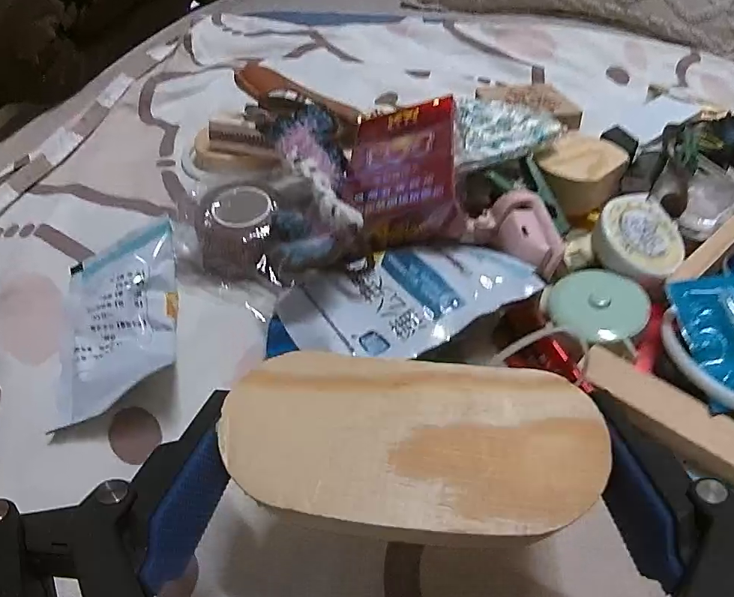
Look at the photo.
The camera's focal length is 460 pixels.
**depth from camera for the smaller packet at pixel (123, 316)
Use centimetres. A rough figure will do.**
17

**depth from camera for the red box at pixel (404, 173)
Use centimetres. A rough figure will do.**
20

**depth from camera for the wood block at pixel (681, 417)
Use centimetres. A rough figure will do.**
13

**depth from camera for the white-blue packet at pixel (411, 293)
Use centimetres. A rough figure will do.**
17

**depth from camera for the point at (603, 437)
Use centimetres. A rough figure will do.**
8

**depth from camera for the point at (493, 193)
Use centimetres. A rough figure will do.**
22

